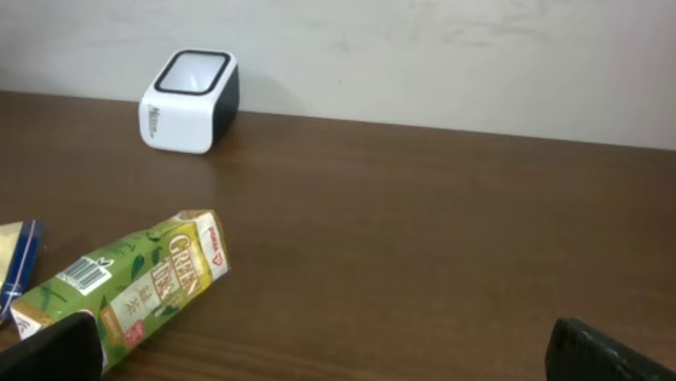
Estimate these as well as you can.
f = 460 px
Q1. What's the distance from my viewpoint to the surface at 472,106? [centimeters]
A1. 60.7 cm

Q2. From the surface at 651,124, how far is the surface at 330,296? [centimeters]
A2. 49.3 cm

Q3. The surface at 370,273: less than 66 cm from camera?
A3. yes

